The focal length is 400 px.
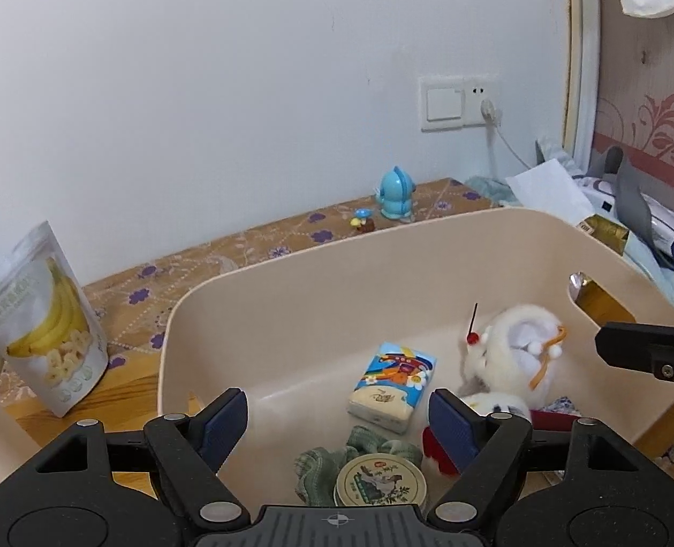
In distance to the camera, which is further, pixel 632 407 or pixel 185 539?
pixel 632 407

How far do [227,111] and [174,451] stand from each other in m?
0.478

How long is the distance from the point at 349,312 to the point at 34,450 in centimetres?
28.6

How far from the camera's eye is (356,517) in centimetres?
5.8

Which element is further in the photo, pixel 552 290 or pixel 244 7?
pixel 244 7

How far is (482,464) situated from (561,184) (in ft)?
1.370

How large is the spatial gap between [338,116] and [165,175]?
252mm

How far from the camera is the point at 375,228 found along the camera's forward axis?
0.526m

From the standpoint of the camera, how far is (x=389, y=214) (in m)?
0.541

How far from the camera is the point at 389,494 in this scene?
0.192m

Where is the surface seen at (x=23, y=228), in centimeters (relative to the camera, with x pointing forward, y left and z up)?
(41.3, 42.1, 6.9)

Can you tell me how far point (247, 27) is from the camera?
1.392 ft

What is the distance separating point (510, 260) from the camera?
1.033ft

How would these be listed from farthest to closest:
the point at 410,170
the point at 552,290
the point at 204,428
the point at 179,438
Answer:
the point at 410,170 → the point at 552,290 → the point at 204,428 → the point at 179,438

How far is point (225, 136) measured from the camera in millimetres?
488

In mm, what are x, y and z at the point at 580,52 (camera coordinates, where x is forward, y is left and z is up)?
(614, -493, 465)

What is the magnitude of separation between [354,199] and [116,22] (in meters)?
0.435

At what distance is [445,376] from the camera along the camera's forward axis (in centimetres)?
30.4

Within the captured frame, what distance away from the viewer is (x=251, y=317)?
0.272 meters

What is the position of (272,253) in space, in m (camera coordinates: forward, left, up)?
(0.499, 0.081, 0.026)

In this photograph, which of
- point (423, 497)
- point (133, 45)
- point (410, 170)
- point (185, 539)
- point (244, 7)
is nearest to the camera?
point (185, 539)

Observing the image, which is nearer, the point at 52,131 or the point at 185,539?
the point at 185,539

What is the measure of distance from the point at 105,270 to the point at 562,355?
564 mm
